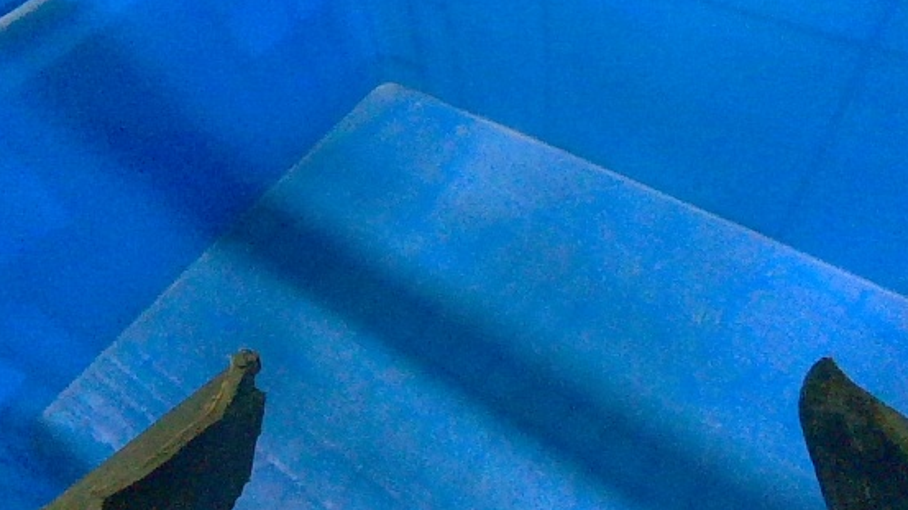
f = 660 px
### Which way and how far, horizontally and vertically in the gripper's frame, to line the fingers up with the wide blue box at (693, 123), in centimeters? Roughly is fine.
9 to the right; 4 down

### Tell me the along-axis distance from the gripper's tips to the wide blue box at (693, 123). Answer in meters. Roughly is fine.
0.22

